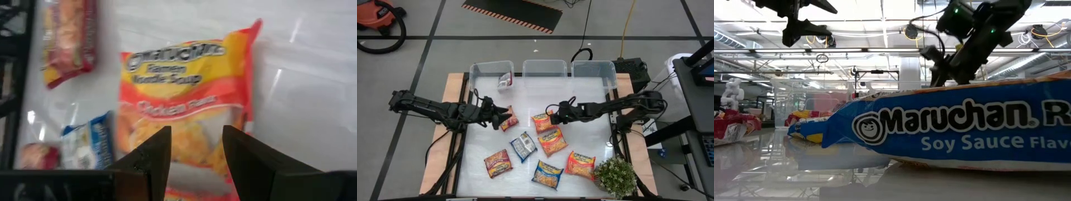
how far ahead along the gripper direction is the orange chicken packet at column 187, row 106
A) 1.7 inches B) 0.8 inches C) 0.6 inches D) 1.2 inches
A) 1.7 inches
